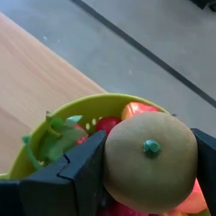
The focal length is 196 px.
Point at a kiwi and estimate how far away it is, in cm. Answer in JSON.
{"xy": [150, 161], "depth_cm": 8.0}
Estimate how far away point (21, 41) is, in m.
0.231
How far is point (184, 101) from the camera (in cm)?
163.8
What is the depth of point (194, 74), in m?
1.808
